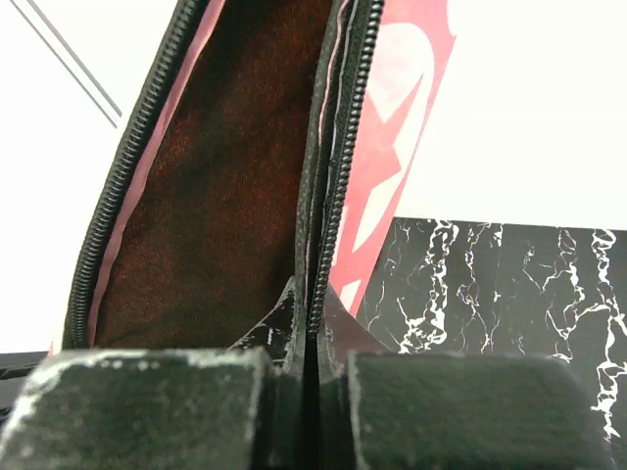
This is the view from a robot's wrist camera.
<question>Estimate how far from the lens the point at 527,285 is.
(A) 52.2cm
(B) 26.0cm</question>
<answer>A</answer>
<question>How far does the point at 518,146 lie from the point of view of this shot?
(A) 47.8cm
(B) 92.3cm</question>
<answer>A</answer>
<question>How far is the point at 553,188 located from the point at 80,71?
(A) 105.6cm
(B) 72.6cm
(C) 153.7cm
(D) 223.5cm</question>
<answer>B</answer>
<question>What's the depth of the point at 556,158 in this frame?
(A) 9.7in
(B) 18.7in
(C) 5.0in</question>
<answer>B</answer>
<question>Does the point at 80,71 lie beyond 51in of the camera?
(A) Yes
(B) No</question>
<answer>B</answer>
